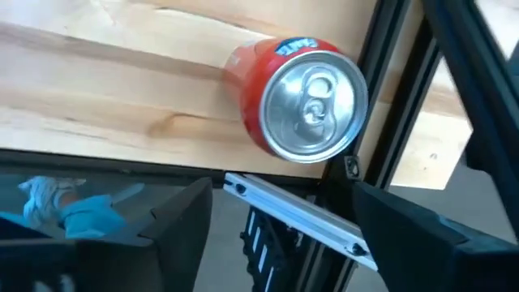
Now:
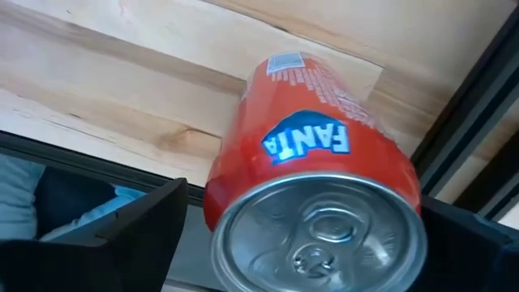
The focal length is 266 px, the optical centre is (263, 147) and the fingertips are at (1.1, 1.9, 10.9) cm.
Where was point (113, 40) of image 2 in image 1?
[106, 46]
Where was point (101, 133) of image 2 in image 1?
[96, 132]
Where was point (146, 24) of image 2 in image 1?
[135, 31]
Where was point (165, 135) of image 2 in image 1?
[154, 123]
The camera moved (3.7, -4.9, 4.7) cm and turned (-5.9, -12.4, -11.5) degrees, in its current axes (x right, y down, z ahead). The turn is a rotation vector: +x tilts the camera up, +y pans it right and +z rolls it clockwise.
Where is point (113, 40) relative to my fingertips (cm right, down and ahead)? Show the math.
Match in image 1: (106, 46)
Lens distortion: small
Corrected for the turn = (106, 46) rotated by (5.9, 12.4, 11.5) degrees = (194, 1)
Parallax in x = 194 - 113 = 81 px
Pixels from centre = 194 - 263 = -69 px
Depth = (focal length * move right - pixels from centre * move ahead) / parallax = (266 * 3.7 - (-69) * 4.7) / 81 = (984.2 - (-324.3)) / 81 = 1308.5 / 81 = 16.2 cm
Right of the camera ~ -9.3 cm
Down from the camera ~ -6.6 cm
Offset = (right, down, depth) - fingertips = (-9.3, -6.6, 16.2) - (1.1, 1.9, 10.9) = (-10.4, -8.5, 5.3) cm
If I closed now, would that point be between the fingertips? no
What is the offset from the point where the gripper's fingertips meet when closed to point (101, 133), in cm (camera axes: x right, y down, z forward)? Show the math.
Match in image 1: (96, 132)
Lens distortion: small
Corrected for the turn = (96, 132) rotated by (5.9, 12.4, 11.5) degrees = (174, 82)
Parallax in x = 174 - 101 = 73 px
Pixels from centre = 174 - 263 = -89 px
Depth = (focal length * move right - pixels from centre * move ahead) / parallax = (266 * 3.7 - (-89) * 4.7) / 73 = (984.2 - (-418.3)) / 73 = 1402.5 / 73 = 19.2 cm
Right of the camera = (x - centre x) * depth / focal length = (101 - 263) * 19.2 / 266 = -11.7 cm
Down from the camera = (y - centre y) * depth / focal length = (133 - 147) * 19.2 / 266 = -1.0 cm
Offset = (right, down, depth) - fingertips = (-11.7, -1.0, 19.2) - (1.1, 1.9, 10.9) = (-12.8, -2.9, 8.3) cm
If I closed now, would that point be between the fingertips? no
